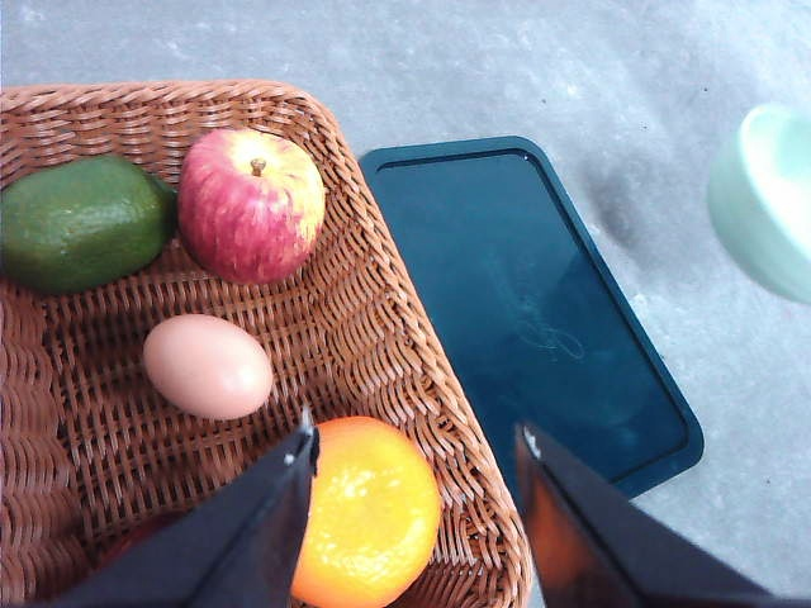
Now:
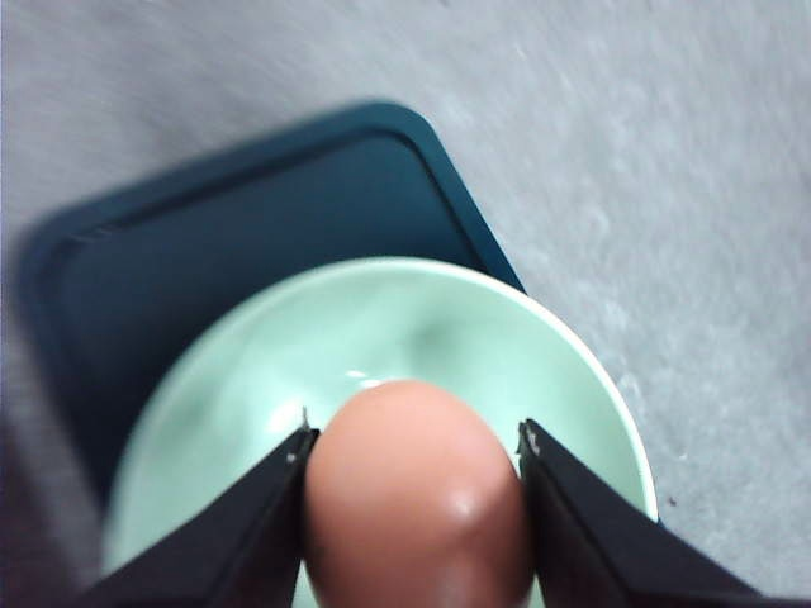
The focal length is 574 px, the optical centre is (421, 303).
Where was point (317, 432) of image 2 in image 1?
on the gripper
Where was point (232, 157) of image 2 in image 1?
[455, 150]
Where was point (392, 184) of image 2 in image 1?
[527, 179]
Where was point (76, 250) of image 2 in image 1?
[386, 173]
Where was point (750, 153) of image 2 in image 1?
[697, 209]
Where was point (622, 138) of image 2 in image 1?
[635, 187]
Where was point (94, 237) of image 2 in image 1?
[393, 169]
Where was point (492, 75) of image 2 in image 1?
[571, 144]
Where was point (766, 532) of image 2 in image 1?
[710, 380]
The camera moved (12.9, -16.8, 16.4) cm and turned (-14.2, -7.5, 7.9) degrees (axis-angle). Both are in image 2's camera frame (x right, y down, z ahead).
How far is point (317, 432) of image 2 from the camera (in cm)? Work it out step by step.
Match in image 1: it moves with the camera, so can't triangulate
Depth by eye ≈ 12.3 cm
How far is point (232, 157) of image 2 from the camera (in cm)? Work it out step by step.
Match in image 1: (455, 150)
Lens distortion: small
Corrected for the turn = (455, 150) rotated by (14.2, 7.5, -7.9) degrees = (505, -30)
Parallax in x = 505 - 232 = 273 px
Pixels from centre = 505 - 421 = 84 px
Depth = (focal length · move right - pixels from centre · move ahead) / parallax = (574 · 12.9 - 84 · 16.4) / 273 = (7404.6 - 1377.6) / 273 = 6027 / 273 = 22.1 cm
